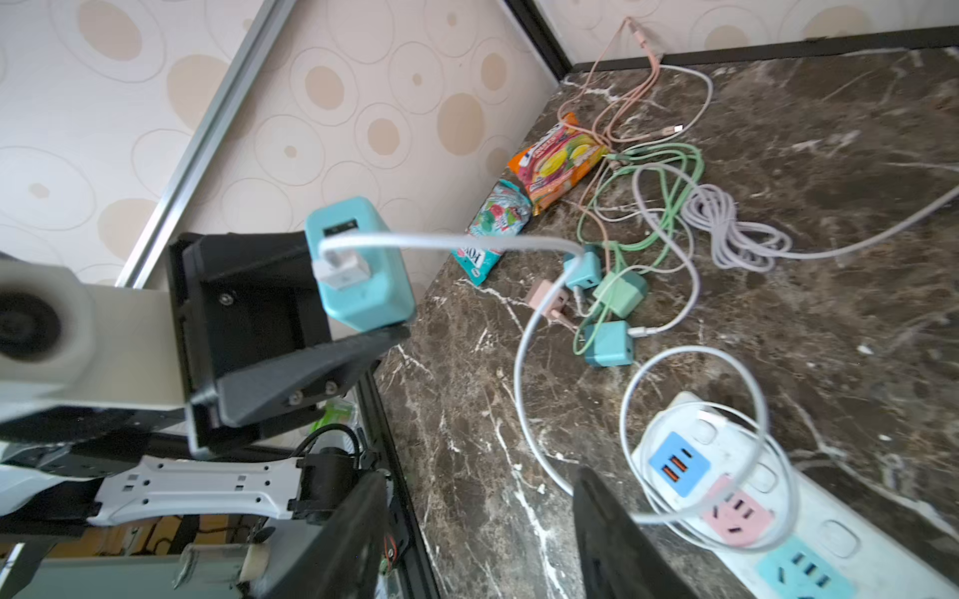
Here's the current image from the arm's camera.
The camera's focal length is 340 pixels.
[request] Where, right or left, would the white power strip be in a left-right mirrored copy of the picture?
A: right B: left
[reply] B
[request] If the teal cube-shaped plastic plug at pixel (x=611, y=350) and the white power strip were accidentally swapped, on which side of the teal cube-shaped plastic plug would the white power strip then be, left or right?
A: right B: left
[reply] B
[request] Using top-left origin pixel coordinates, which of the teal cube-shaped plastic plug or the white power strip has the maximum vertical coordinate?
A: the white power strip B: the teal cube-shaped plastic plug
[reply] A
[request] Moving straight from the camera at a steady speed, which of the teal cube-shaped plastic plug or the white power strip would be reached later?
A: the teal cube-shaped plastic plug B: the white power strip
[reply] A
[request] Suppose a depth sensor's output is colored so far things are bright and near things are dark. Which of the white power strip or the teal cube-shaped plastic plug shows up darker?
A: the white power strip B: the teal cube-shaped plastic plug
[reply] A
